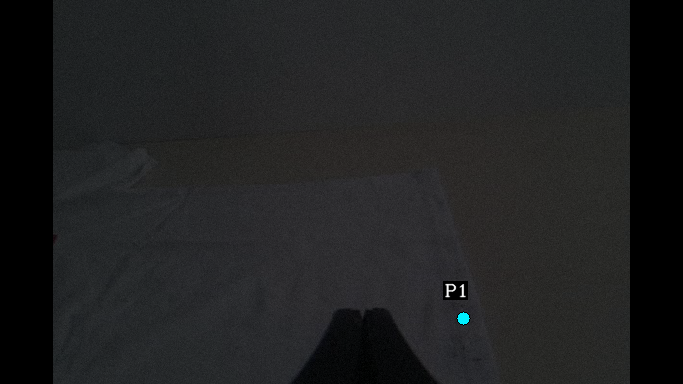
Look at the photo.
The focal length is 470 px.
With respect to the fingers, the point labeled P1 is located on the right.
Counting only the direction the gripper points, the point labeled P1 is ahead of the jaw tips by 0.21 meters.
